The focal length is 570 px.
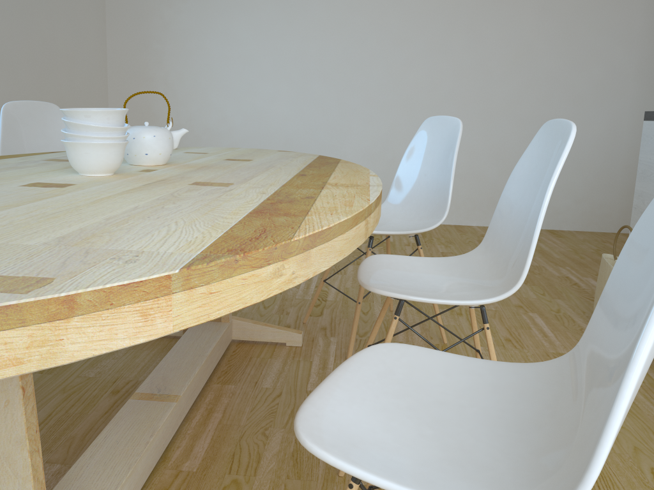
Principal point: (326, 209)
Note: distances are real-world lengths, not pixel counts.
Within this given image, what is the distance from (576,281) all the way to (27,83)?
3.61 meters

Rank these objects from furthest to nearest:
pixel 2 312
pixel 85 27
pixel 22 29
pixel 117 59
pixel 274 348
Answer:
pixel 117 59 → pixel 85 27 → pixel 22 29 → pixel 274 348 → pixel 2 312

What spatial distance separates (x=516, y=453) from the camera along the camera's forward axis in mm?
760

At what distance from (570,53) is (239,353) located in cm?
374

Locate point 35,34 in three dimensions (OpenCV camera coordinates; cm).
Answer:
(-193, -116, 373)

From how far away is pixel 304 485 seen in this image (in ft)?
4.49

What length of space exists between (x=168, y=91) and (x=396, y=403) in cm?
435

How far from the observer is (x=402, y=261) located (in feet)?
5.50

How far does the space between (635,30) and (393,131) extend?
203 cm

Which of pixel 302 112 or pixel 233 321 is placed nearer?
pixel 233 321

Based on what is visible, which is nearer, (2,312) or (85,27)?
(2,312)

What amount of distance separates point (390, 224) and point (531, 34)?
2.93 meters

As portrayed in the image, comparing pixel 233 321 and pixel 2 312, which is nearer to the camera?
pixel 2 312

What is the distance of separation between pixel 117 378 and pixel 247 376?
0.43 m

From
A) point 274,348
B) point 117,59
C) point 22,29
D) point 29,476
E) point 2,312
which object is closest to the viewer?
point 2,312

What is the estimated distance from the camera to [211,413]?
168 cm

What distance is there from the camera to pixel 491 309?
8.85ft

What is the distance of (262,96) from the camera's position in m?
4.72

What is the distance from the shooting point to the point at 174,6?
4654 millimetres

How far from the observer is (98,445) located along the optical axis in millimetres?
1341

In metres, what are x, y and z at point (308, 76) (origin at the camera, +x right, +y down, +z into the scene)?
(-0.15, -1.10, 4.67)

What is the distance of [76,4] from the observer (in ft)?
13.9

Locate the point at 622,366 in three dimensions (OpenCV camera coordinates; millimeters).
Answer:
(379, 202, 725)
